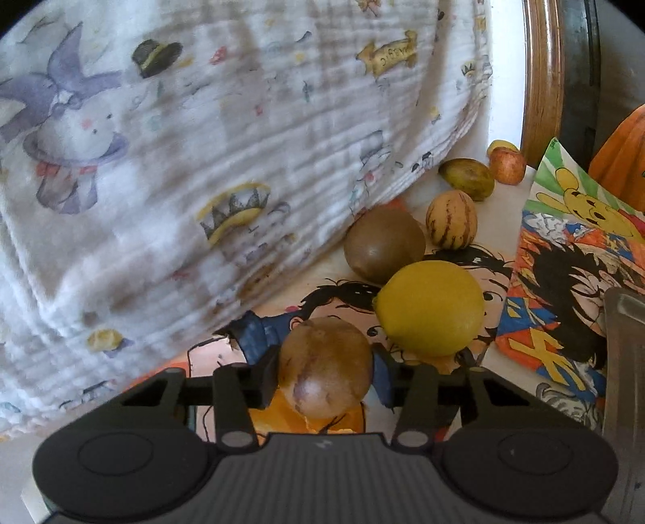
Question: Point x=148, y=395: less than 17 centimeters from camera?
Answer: yes

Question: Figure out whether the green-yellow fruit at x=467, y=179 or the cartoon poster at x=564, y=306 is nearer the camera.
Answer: the cartoon poster

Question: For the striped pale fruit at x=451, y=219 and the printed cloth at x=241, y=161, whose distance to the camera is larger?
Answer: the striped pale fruit

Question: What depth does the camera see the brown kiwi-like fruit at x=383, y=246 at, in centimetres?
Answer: 20.6 centimeters

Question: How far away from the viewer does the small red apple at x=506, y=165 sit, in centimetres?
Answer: 37.4 centimeters

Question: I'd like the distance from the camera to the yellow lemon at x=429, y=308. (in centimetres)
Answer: 14.5 centimeters

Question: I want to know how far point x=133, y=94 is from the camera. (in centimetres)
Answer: 7.1 centimeters

